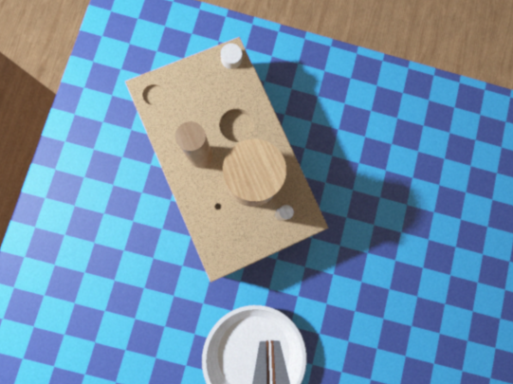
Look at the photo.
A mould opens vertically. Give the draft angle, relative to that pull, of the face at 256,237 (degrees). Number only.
90

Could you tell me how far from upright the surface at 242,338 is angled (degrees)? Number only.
90

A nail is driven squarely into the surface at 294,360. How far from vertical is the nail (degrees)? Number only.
51

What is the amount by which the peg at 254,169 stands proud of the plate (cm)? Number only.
4.7

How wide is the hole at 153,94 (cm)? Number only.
1.7

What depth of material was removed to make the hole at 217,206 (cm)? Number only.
0.8

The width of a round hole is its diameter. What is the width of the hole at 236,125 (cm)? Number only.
2.8

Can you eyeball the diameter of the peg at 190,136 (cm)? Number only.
1.9

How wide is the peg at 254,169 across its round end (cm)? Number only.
4.2

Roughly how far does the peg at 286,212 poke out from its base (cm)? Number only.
3.2

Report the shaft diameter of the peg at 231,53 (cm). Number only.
1.6

